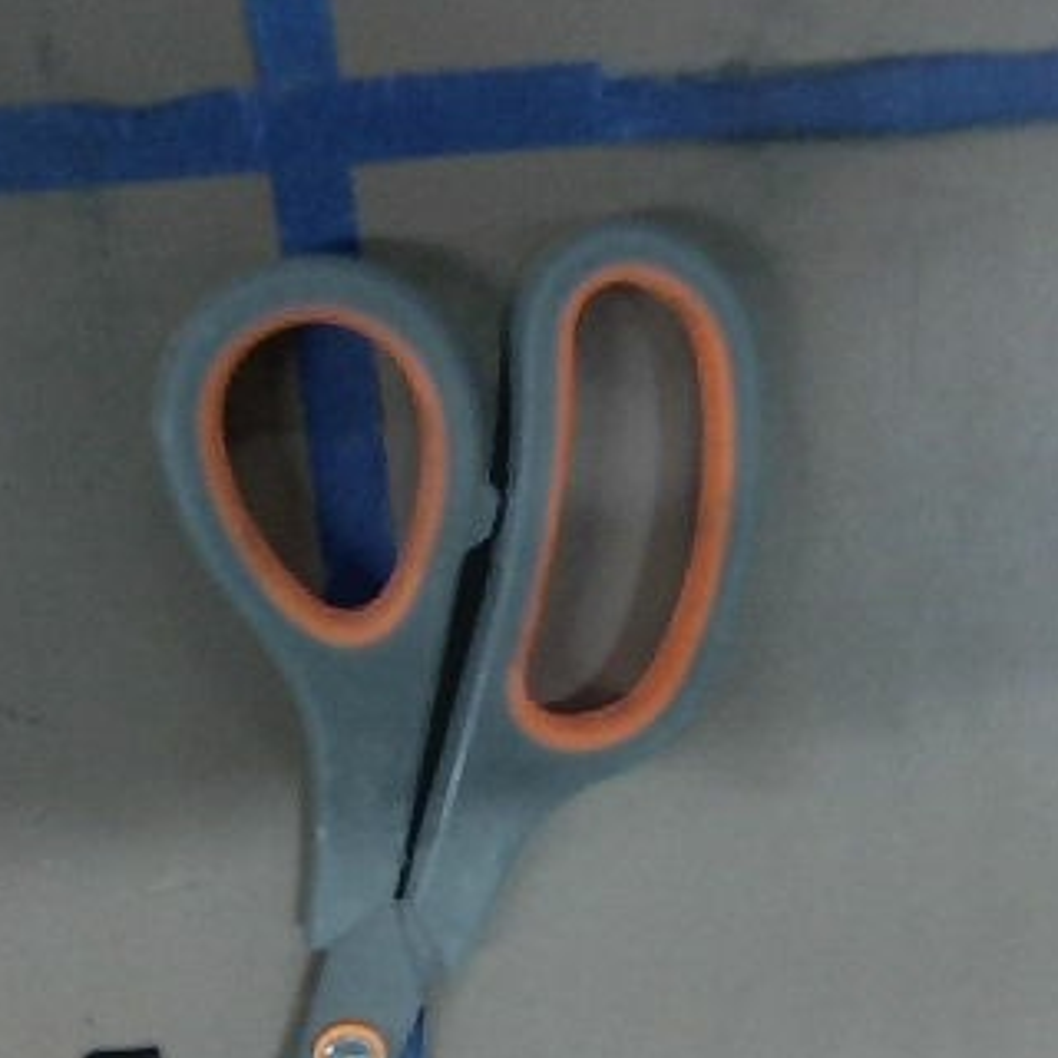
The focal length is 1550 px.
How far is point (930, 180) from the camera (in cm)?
20.2
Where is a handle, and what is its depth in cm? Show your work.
Pixel: (520, 752)
Edges: (489, 588), (720, 632)
Span in the image = sqrt((720 - 489)^2 + (632 - 588)^2) = 235 px
Physical span: about 3.3 cm
Distance = focal length * physical span / span in the image = 1550 * 3.3 / 235 = 21.8 cm
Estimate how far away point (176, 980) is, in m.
0.221
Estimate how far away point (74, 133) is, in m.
0.188
